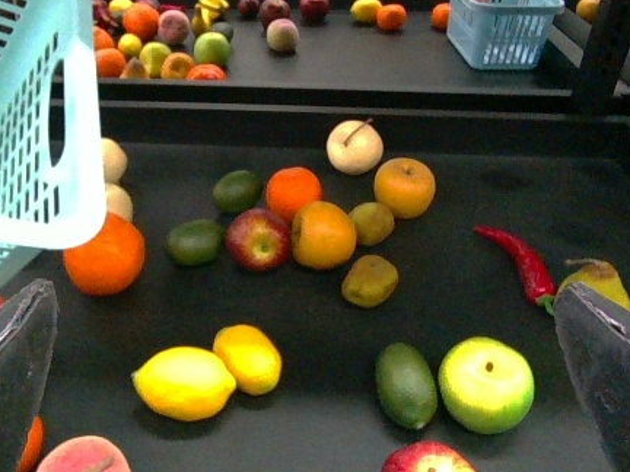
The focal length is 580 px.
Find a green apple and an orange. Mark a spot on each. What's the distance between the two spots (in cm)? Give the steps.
Green apple: at (484, 376), depth ~ 52.9 cm
Orange: at (102, 267), depth ~ 66.5 cm
Difference in the image plane ~ 39.2 cm
Depth difference = 66.5 - 52.9 = 13.6 cm
Straight-line distance = sqrt(difference in the image plane**2 + depth difference**2) = sqrt(39.2**2 + 13.6**2) = 41.5 cm
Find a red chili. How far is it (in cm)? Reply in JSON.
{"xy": [534, 274], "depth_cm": 69.1}
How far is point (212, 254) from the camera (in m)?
0.748
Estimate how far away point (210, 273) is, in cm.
75.1
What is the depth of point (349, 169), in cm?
91.4
